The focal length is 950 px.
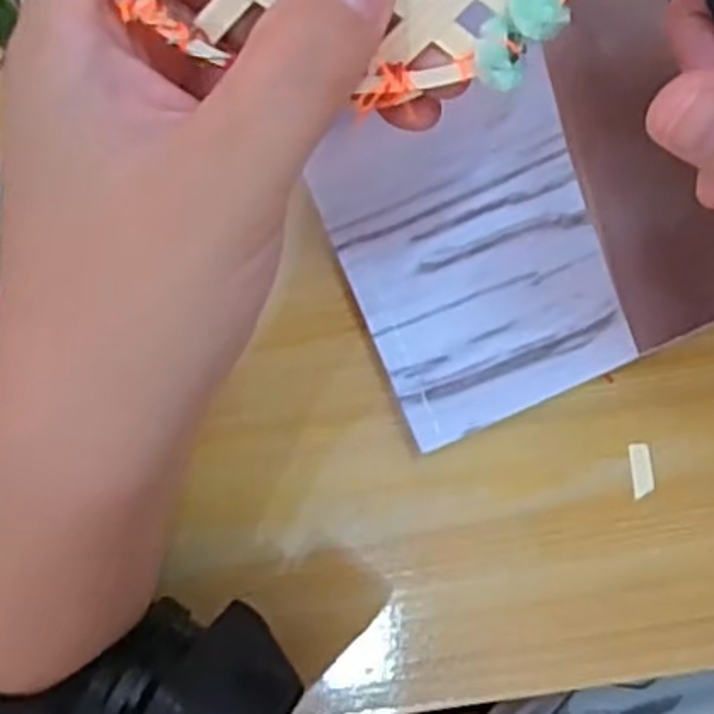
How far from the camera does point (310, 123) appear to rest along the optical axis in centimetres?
17.8

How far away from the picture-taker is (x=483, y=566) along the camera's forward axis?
28.9 centimetres

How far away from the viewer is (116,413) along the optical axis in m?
0.199

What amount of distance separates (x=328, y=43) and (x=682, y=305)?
141 mm

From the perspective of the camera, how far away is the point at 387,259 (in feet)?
0.928

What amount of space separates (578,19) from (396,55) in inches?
4.05

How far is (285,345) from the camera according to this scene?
301mm

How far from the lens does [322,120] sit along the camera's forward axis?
18.0cm

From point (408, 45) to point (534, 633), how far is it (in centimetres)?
17.7

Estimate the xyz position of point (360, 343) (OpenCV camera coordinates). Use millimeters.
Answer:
(2, -6, 296)

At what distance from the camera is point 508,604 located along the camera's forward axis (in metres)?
0.287

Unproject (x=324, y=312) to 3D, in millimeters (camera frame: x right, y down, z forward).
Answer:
(-9, -15, 296)

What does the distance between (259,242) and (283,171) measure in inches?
0.58

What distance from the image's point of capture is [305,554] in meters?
0.303

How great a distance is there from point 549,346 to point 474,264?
0.032 m

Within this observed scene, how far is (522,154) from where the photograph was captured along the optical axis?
275 mm

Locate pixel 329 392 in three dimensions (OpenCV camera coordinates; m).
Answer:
(-0.007, 0.009, 0.299)

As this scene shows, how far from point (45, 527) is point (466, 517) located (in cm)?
12.4
